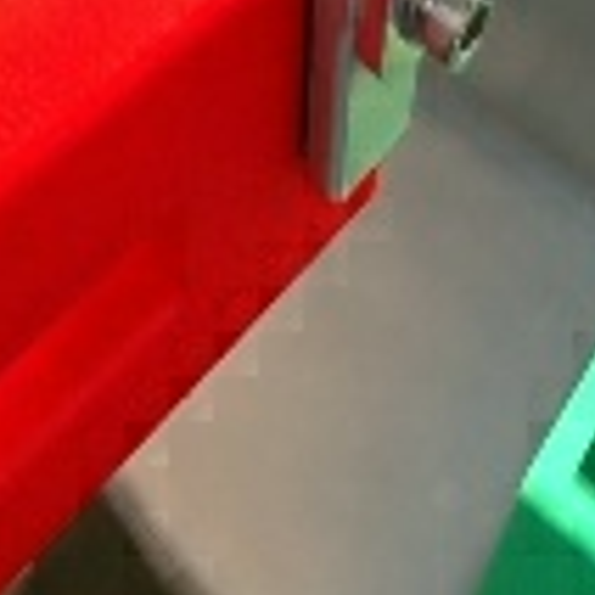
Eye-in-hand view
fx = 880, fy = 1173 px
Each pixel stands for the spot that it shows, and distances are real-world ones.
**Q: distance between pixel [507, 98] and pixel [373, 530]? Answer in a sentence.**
The distance from pixel [507, 98] to pixel [373, 530] is 327 millimetres.

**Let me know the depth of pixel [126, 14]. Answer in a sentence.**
From the lens, pixel [126, 14] is about 105 millimetres away.

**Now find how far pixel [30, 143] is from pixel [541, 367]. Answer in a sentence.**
The vector from pixel [541, 367] to pixel [30, 143] has a length of 375 millimetres.

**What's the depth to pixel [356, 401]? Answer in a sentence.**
Relative to the camera, pixel [356, 401] sits at a depth of 385 millimetres.

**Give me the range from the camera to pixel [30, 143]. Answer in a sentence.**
The camera sees pixel [30, 143] at a depth of 96 millimetres.

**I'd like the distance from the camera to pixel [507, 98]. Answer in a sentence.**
Along the camera's viewing axis, pixel [507, 98] is 596 millimetres out.

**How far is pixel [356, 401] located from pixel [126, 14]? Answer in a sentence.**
The straight-line distance between pixel [356, 401] and pixel [126, 14] is 289 millimetres.

